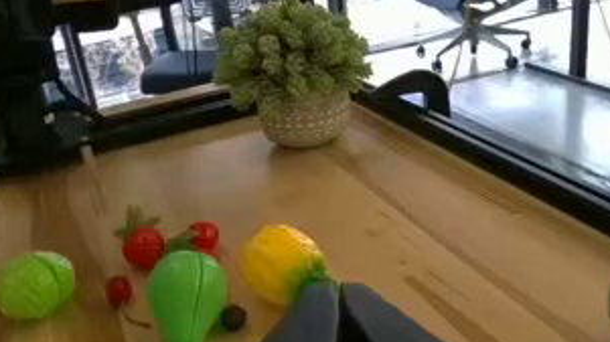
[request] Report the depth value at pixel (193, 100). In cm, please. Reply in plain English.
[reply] I'd say 83.0 centimeters.
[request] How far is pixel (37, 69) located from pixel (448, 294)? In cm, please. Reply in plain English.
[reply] Around 49.4 centimeters.
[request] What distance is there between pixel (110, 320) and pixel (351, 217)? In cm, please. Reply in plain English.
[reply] Approximately 20.1 centimeters.
